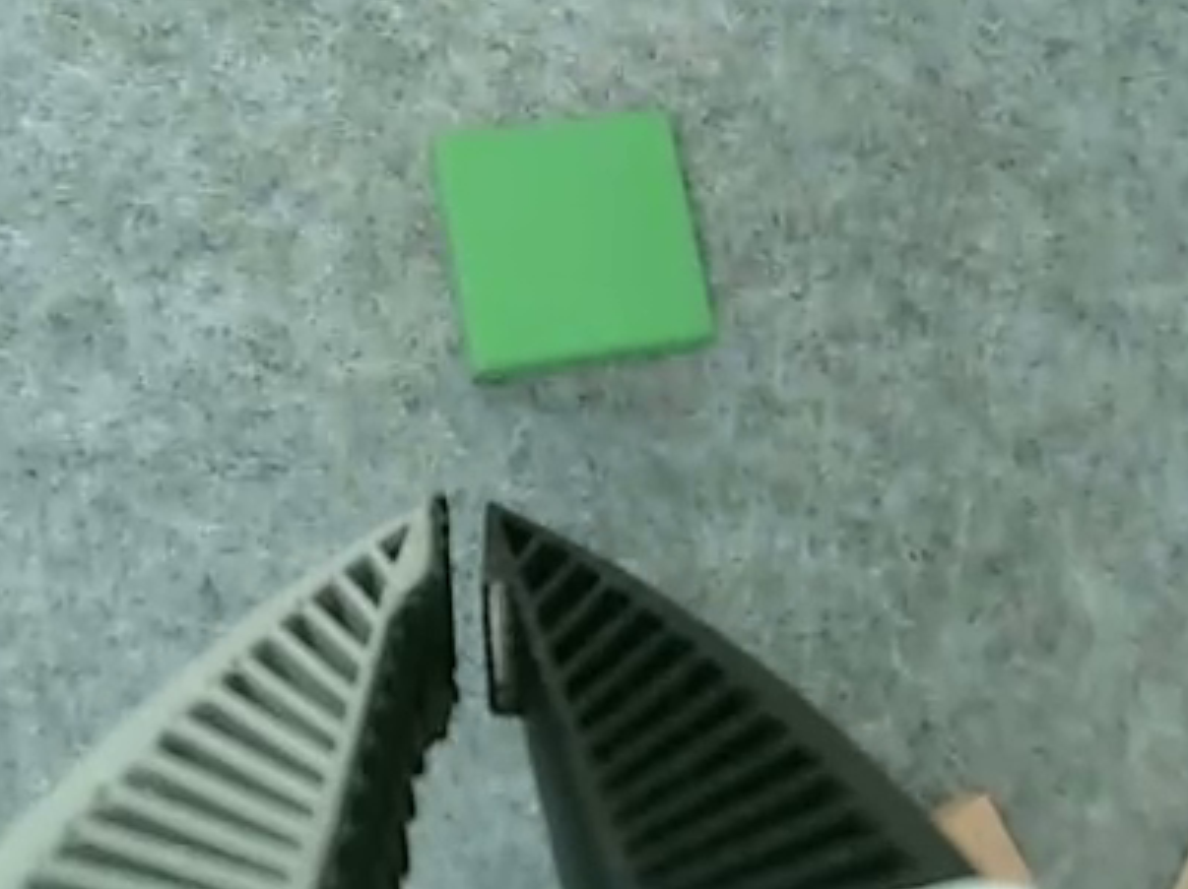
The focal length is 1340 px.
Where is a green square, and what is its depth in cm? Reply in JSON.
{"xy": [568, 243], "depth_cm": 17.5}
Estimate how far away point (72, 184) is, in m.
0.169
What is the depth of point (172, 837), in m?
0.087
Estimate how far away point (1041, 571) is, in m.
0.192
